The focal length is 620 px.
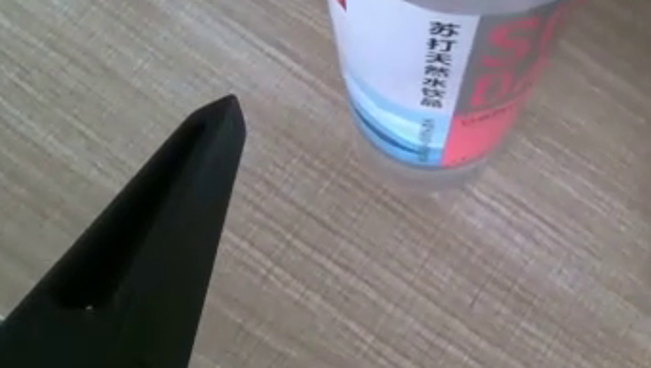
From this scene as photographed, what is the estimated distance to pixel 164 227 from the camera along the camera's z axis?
0.094m

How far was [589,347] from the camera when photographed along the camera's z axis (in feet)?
0.734

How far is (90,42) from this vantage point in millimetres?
266

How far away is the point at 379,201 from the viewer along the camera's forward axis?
242mm

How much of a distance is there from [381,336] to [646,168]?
0.123 meters

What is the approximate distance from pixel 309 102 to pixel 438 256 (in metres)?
0.079

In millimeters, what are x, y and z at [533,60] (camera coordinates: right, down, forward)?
(43, -26, 123)

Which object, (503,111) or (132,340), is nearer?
(132,340)

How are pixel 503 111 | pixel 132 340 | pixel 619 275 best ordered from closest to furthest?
pixel 132 340 → pixel 503 111 → pixel 619 275

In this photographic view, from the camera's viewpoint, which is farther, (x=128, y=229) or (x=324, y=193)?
(x=324, y=193)

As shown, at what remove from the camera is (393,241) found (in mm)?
238

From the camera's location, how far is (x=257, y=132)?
0.827 ft

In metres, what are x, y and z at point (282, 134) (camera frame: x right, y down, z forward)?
(-0.016, -0.020, 0.251)

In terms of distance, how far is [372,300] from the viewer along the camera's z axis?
0.772 ft

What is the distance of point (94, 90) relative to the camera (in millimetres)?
262

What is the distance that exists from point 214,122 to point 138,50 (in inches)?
6.52

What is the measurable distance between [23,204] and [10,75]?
2.08 inches

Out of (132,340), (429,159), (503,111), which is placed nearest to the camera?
(132,340)

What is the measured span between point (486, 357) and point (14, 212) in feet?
0.599

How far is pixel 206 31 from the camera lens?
0.263 metres

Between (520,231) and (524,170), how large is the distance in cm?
2.4

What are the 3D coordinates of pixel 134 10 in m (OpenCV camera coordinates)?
(-0.076, -0.071, 0.267)

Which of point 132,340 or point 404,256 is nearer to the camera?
point 132,340
